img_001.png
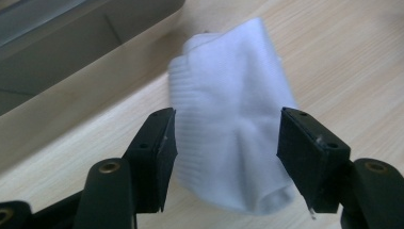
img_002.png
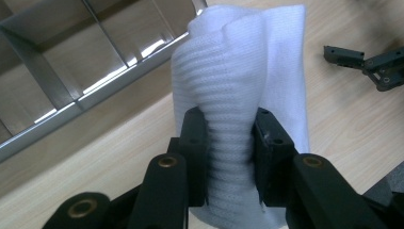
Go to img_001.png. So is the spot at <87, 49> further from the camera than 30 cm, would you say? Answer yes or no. No.
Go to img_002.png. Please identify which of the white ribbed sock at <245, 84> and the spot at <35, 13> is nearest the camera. The white ribbed sock at <245, 84>.
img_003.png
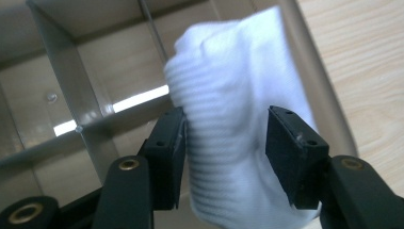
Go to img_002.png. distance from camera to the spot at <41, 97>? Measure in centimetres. Roughly 20.6 cm.
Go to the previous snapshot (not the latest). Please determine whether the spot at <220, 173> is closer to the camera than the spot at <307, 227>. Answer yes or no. No.
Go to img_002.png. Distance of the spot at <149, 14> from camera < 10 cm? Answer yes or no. No.
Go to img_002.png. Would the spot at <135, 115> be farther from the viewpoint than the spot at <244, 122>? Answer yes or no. Yes.
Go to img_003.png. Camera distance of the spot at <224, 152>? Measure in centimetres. Roughly 9.7 cm.
